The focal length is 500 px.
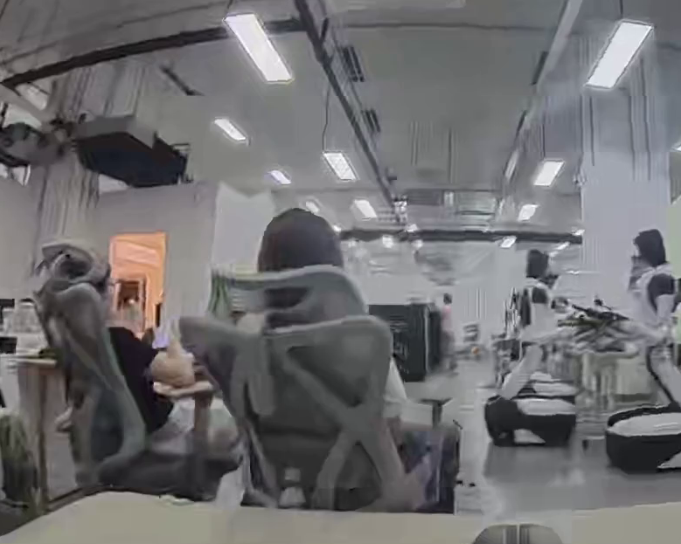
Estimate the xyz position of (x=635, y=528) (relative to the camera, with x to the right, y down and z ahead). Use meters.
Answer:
(0.534, 0.500, 0.742)

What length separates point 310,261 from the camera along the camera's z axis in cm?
111.9

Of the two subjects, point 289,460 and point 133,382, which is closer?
point 289,460

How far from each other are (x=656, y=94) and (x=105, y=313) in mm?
6595

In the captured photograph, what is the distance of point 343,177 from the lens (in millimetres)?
8338

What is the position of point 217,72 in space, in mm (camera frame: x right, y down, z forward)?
(-2078, -3045, 7476)

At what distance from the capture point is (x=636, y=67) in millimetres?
5453

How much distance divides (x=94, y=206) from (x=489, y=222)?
21.975 feet

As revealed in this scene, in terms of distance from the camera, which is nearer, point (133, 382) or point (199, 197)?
point (133, 382)

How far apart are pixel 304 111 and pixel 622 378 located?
20.877 ft

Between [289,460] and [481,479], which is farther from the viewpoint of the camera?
[481,479]

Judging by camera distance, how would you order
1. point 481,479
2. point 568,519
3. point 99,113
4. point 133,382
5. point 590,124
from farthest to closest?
point 99,113, point 590,124, point 481,479, point 133,382, point 568,519

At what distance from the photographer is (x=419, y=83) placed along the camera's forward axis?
7.415 metres

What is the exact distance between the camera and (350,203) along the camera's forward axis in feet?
28.663

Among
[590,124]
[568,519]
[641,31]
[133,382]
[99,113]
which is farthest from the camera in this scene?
[99,113]

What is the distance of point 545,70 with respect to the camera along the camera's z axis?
18.056ft

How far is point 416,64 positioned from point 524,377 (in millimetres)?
5251

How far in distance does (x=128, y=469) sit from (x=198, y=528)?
0.677 m

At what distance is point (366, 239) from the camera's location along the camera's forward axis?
827.6 centimetres

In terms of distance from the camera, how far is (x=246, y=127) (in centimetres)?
851.0

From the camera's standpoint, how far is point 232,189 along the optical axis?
7.621 m

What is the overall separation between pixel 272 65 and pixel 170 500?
4396mm

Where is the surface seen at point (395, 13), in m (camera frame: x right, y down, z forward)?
(0.504, -3.411, 6.099)
